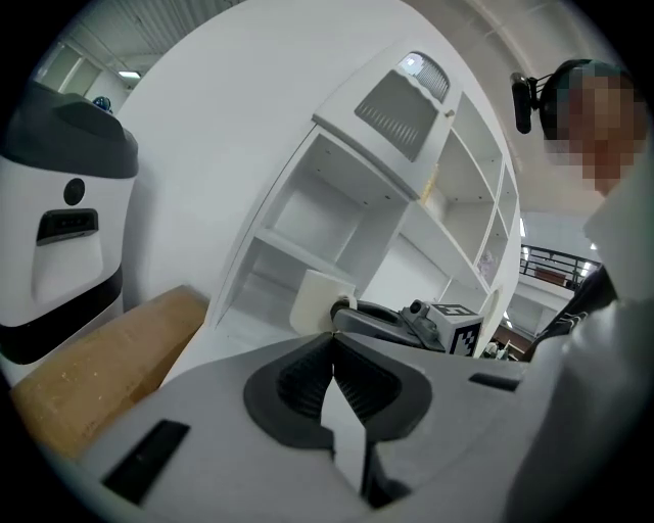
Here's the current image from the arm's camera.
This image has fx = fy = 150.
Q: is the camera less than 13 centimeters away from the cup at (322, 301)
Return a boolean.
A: false
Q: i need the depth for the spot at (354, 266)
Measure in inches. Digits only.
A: 17.1
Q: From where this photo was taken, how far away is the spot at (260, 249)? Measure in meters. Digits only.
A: 0.489
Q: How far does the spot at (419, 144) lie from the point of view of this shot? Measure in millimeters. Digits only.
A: 298
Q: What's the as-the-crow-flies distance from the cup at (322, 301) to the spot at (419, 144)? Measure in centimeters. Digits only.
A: 42.6
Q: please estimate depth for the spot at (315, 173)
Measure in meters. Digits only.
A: 0.468
